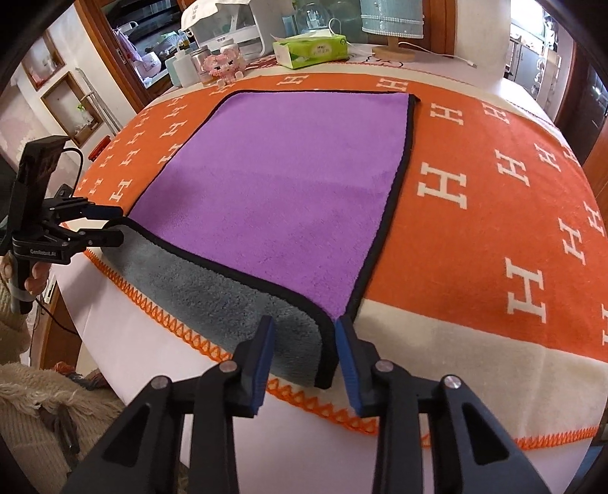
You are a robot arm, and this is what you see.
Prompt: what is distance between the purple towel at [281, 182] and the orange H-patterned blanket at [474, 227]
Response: Approx. 169 mm.

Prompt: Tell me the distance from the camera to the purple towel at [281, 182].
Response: Approx. 197 mm.

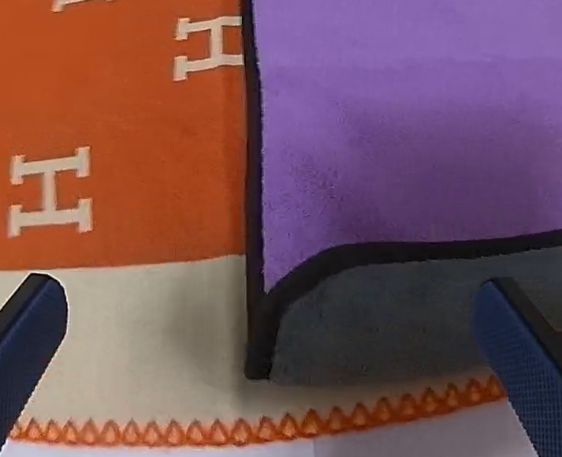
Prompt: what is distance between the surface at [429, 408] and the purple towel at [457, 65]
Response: Approx. 168 mm.

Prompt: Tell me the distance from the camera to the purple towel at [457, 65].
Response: Approx. 233 mm.

